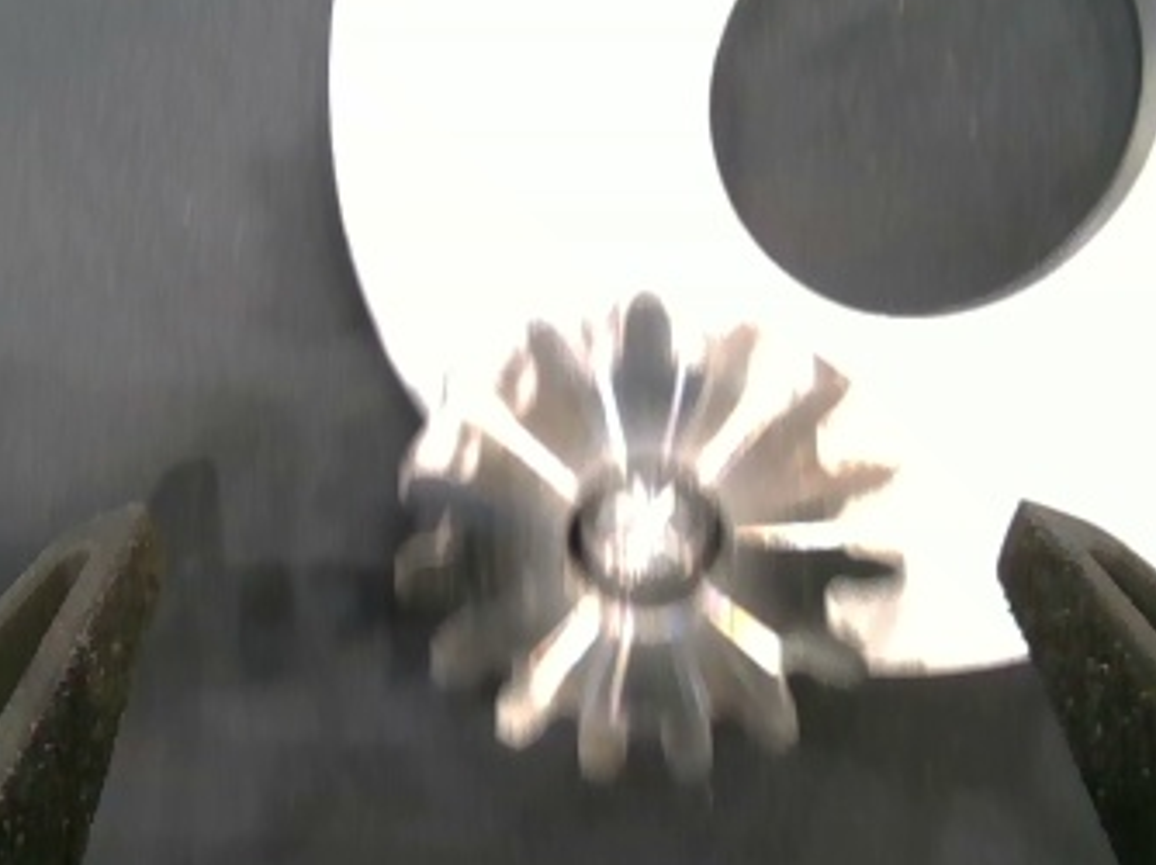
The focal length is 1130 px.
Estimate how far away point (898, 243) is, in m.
0.135
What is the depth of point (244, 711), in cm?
16.2
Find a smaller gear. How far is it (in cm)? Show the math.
Pixel: (642, 558)
Opposite edges: (409, 452), (837, 612)
Apparent size = sqrt((837 - 409)^2 + (612 - 452)^2) = 457 px
Real size ≈ 4.5 cm
Distance = focal length * real size / apparent size = 1130 * 4.5 / 457 = 11.1 cm
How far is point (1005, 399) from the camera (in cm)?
13.4
